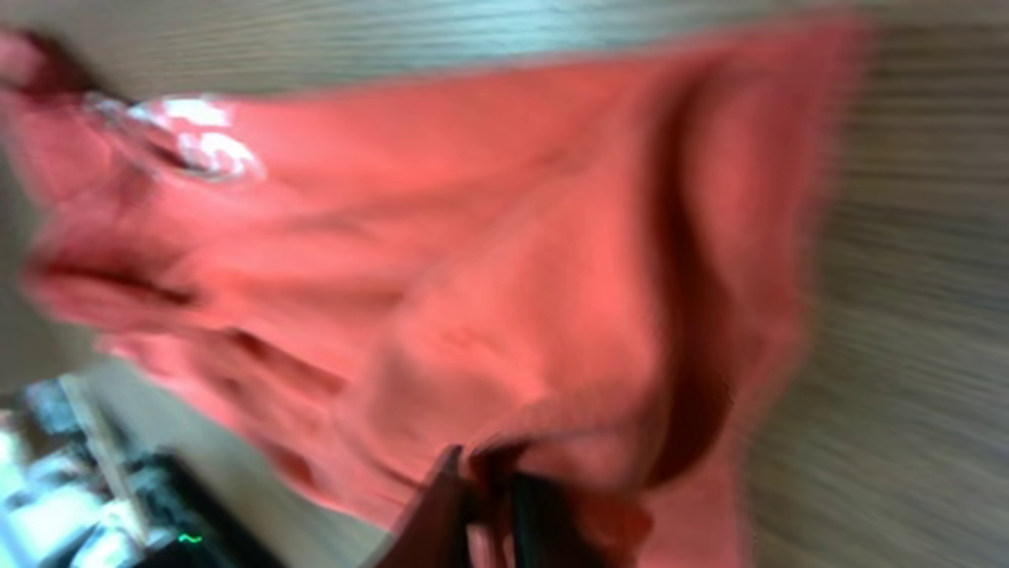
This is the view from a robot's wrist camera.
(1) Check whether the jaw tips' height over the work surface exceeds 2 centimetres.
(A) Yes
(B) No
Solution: A
